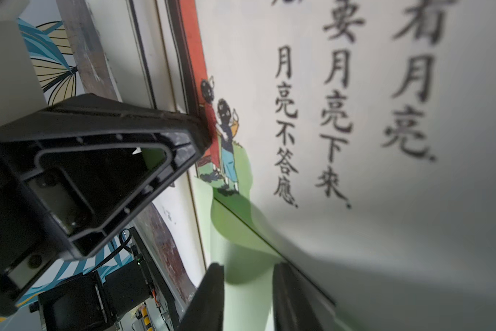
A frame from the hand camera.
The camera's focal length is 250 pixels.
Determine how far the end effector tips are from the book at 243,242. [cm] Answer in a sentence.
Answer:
From the fingertips, the distance to the book at 243,242 comes to 1.2 centimeters.
